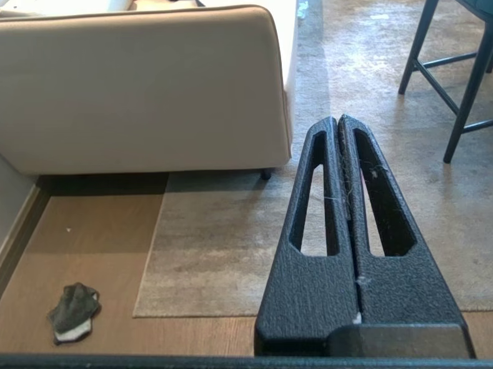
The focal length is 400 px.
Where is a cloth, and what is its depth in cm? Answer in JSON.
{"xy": [72, 311], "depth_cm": 108.1}
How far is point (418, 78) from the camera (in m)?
1.644
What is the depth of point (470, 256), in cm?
115.9
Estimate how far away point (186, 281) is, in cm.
115.0
